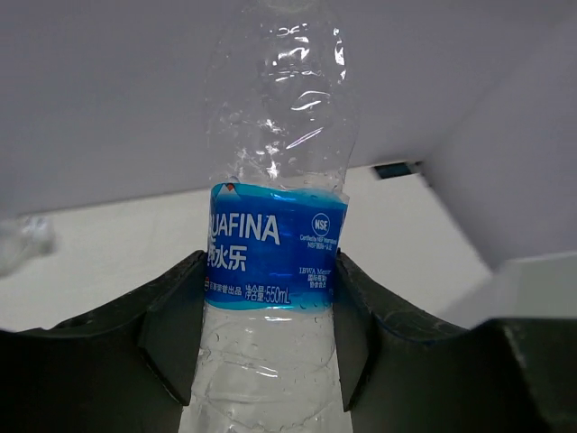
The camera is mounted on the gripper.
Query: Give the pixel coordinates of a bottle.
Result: 276,244
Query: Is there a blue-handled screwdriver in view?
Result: nope
